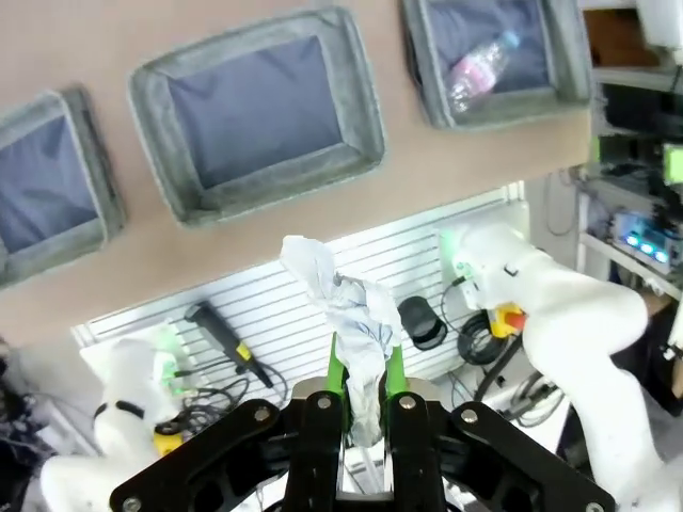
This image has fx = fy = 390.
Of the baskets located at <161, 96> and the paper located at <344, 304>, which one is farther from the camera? the baskets
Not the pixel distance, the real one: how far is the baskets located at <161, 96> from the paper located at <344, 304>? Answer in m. 0.450 m
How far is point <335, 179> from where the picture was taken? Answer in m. 0.489 m
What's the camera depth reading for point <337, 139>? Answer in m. 0.526 m
